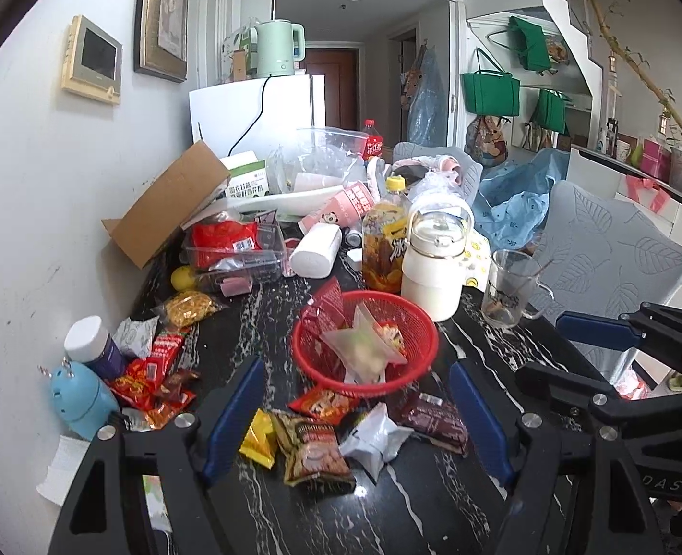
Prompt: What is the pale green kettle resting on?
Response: A white fridge-like box

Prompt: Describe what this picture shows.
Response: Dark gripper fingers reach over a cluttered black marble-patterned table holding snack packets, a red plastic basket, bottles, a glass mug and other household items, with chairs and a white fridge-like box behind.

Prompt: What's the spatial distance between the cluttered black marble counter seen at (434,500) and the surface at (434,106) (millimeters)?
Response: about 2344 millimetres

